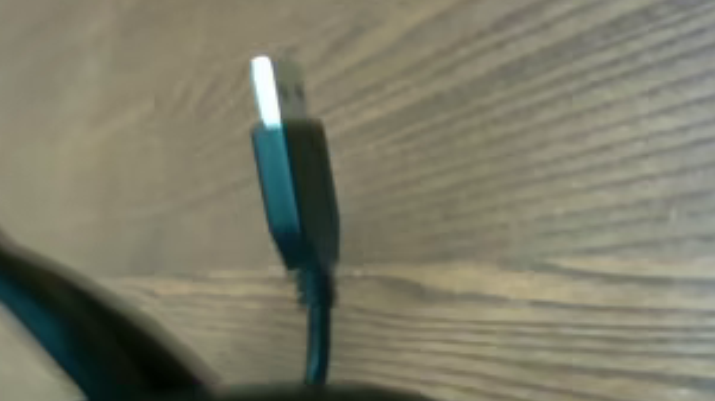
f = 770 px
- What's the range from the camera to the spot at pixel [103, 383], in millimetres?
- It's 92 mm away.
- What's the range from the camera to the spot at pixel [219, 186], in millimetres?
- It's 437 mm away.
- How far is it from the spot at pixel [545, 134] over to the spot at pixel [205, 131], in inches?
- ~8.9 in
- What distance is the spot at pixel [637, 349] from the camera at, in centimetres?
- The depth is 25.8 cm.
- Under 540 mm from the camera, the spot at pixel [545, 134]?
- yep
